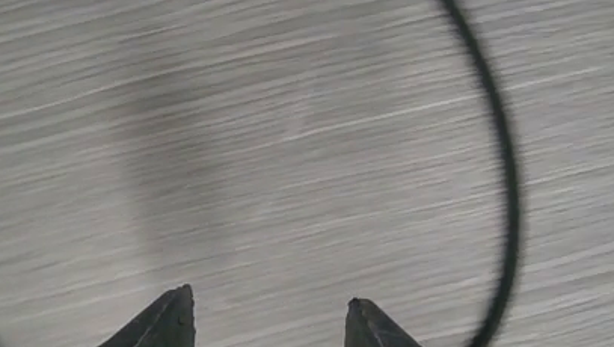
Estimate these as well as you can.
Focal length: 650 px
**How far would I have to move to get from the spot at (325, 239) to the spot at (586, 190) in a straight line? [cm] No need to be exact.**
11 cm

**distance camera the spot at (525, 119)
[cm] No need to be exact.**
26 cm

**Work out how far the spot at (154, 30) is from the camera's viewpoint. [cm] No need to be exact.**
23 cm

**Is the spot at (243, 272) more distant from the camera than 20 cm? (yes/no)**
yes

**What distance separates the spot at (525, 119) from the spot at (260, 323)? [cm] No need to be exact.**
13 cm

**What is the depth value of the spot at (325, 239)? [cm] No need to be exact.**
25 cm

